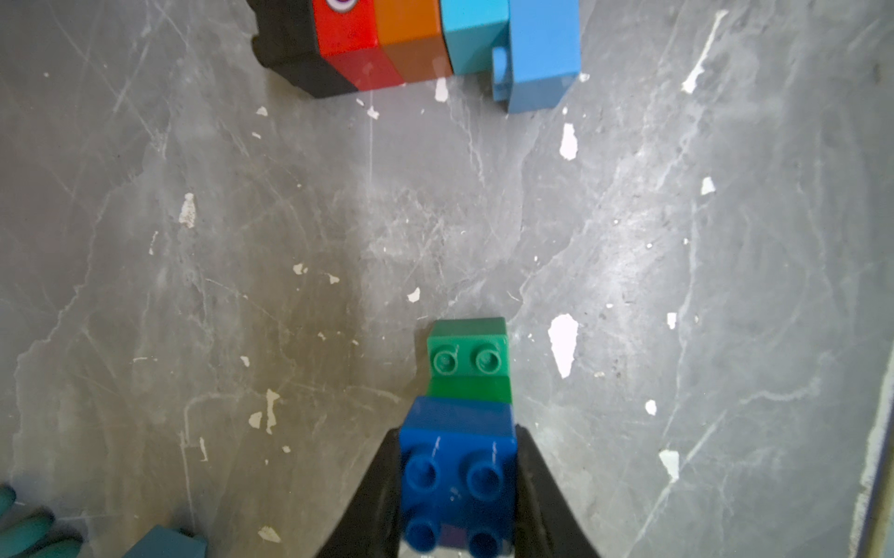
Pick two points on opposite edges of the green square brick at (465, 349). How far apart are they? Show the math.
Real size ≈ 3.0 cm
Edges: (427, 351), (507, 347)
Size in the image = sqrt((507 - 427)^2 + (351 - 347)^2) = 80 px
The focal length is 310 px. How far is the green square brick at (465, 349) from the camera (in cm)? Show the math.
Depth = focal length * real size / size in the image = 310 * 3.0 / 80 = 11.6 cm
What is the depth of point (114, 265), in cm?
15.6
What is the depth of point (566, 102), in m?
0.119
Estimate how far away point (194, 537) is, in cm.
18.0
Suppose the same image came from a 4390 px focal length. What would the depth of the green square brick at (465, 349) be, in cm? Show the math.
Depth = focal length * real size / size in the image = 4390 * 3.0 / 80 = 164.6 cm
